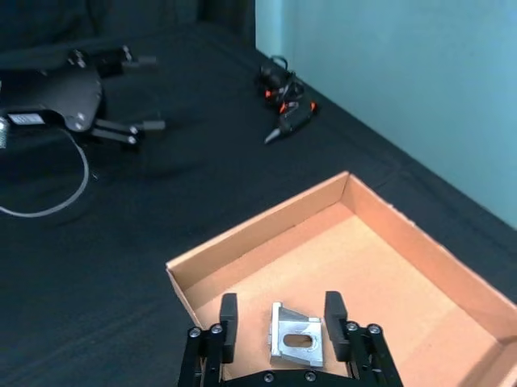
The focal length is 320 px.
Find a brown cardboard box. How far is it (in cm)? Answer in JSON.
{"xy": [334, 238], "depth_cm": 31.8}
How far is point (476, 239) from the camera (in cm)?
32.8
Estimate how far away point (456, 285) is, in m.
0.27
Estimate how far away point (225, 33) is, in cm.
66.6
